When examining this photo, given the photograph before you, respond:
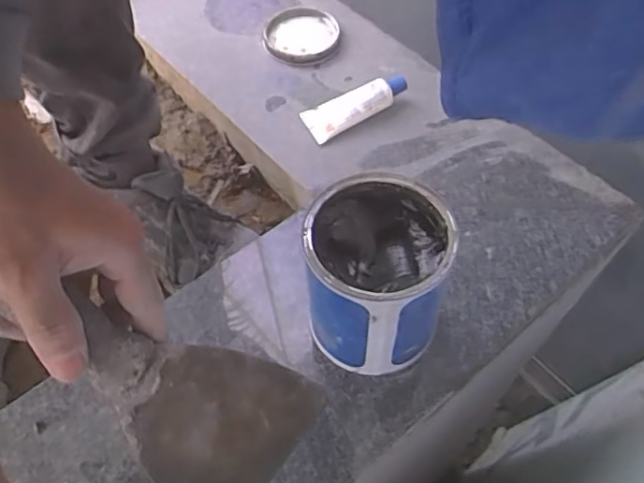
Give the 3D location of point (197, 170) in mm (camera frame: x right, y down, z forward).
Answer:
(-166, -94, 776)

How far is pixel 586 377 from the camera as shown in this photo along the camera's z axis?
3.769 ft

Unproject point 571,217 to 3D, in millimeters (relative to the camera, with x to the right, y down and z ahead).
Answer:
(230, -22, 541)

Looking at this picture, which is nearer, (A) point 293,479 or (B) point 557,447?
(A) point 293,479

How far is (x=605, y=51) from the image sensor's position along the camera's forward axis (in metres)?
0.088

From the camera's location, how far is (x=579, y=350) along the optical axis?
1130mm

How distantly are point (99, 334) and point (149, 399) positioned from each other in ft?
0.140

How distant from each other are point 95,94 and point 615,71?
1.494ft

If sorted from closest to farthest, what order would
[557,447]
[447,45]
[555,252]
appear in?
1. [447,45]
2. [555,252]
3. [557,447]

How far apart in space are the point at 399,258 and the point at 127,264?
0.648 ft

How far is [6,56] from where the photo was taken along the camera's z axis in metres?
0.251

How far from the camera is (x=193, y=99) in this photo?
2.607 ft

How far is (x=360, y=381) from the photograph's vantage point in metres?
0.454

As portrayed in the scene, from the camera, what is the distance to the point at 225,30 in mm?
686

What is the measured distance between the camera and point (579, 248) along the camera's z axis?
0.523m

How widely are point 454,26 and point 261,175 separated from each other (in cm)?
58.9

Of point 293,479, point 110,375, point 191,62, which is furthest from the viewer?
point 191,62

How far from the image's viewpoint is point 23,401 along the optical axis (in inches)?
17.69

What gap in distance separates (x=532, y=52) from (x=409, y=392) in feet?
1.209

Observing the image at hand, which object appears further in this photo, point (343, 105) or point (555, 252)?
point (343, 105)

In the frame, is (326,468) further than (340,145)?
No

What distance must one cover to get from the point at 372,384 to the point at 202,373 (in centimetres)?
18.5

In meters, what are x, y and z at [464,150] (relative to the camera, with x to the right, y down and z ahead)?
(0.143, -0.091, 0.585)
